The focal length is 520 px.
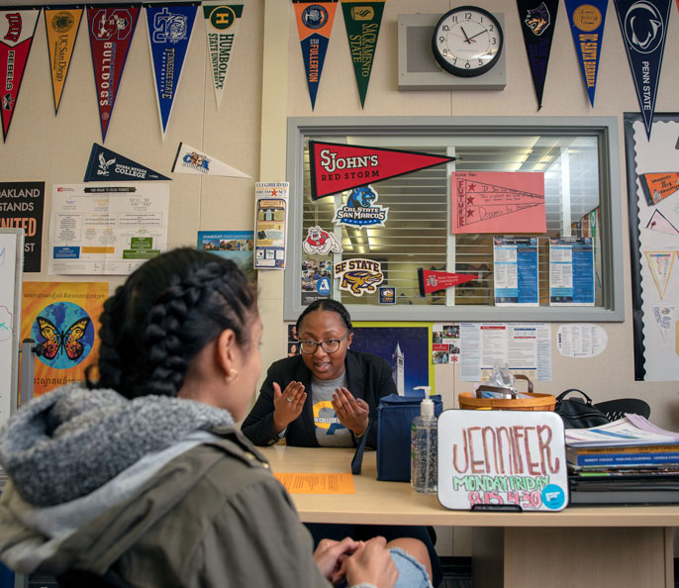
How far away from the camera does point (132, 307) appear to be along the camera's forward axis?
0.73 m

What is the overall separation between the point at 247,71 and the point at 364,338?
1.61 m

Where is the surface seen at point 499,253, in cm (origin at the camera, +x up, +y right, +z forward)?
(22, 86, 280)

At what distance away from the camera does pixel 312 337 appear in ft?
6.86

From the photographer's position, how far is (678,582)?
243 centimetres

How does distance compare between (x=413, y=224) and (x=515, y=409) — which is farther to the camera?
(x=413, y=224)

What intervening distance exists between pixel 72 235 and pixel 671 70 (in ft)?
11.0

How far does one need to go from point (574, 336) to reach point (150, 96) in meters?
2.64

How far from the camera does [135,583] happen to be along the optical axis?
0.58 metres

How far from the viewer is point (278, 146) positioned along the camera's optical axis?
9.24 ft

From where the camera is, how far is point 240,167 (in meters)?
2.85

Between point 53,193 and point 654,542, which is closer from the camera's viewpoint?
point 654,542

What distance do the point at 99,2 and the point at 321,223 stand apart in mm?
1764

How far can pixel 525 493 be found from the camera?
4.02 feet

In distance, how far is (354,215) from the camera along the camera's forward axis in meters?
2.87

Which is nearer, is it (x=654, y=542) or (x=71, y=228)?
(x=654, y=542)

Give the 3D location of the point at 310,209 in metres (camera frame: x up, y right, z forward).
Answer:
(0.47, -0.16, 2.88)

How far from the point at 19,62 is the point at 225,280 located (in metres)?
3.04

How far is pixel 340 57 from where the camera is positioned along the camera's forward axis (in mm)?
2838

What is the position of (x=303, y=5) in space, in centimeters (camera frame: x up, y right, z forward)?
(159, -20, 287)

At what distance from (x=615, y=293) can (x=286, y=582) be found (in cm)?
256
